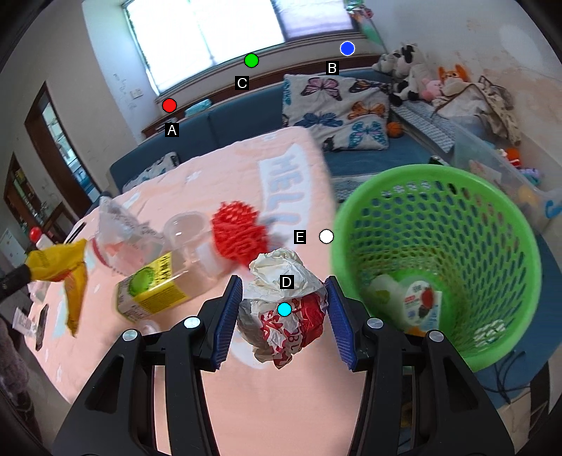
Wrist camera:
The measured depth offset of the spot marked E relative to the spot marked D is 151 mm.
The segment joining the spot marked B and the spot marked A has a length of 1758 mm.
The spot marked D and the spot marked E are 160 mm apart.
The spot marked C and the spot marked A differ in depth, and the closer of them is the spot marked C.
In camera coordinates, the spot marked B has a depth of 1341 mm.
